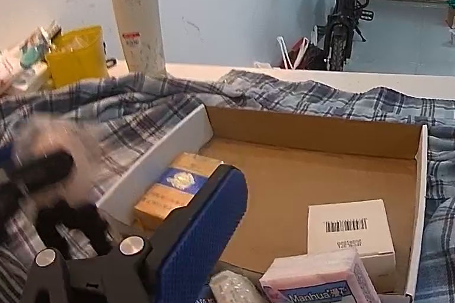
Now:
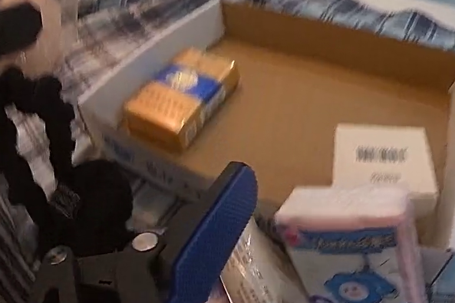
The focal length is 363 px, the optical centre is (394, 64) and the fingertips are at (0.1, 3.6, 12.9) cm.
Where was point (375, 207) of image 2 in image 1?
[330, 265]
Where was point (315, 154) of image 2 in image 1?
[294, 230]
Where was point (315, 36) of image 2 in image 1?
[290, 127]
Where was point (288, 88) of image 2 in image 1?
[271, 176]
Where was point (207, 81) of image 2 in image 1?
[201, 179]
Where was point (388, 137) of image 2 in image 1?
[351, 210]
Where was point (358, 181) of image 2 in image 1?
[327, 248]
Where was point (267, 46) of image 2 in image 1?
[250, 142]
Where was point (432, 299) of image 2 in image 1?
out of view
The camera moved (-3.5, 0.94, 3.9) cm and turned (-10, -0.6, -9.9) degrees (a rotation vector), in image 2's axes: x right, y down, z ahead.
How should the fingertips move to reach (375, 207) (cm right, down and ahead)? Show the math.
Match in image 1: (330, 265)
Lens distortion: too large to triangulate
Depth by eye ≈ 12.3 cm
Right of the camera ≈ -0.7 cm
Down from the camera ≈ 5.1 cm
Offset = (right, down, depth) - fingertips = (-0.7, 5.1, 12.3) - (0.1, 3.6, 12.9) = (-0.8, 1.5, -0.6) cm
Between the fingers? maybe
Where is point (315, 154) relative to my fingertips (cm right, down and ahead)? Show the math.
Match in image 1: (294, 230)
Lens distortion: too large to triangulate
Depth by eye ≈ 23.6 cm
Right of the camera ≈ -5.3 cm
Down from the camera ≈ 6.1 cm
Offset = (right, down, depth) - fingertips = (-5.3, 6.1, 23.6) - (0.1, 3.6, 12.9) = (-5.4, 2.5, 10.7) cm
Between the fingers? no
